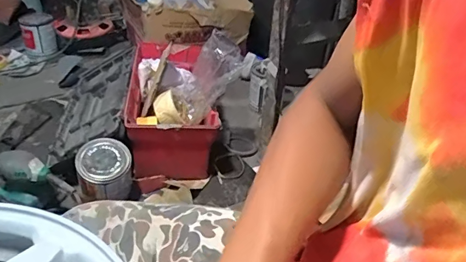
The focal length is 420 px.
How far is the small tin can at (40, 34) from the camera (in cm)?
145.5
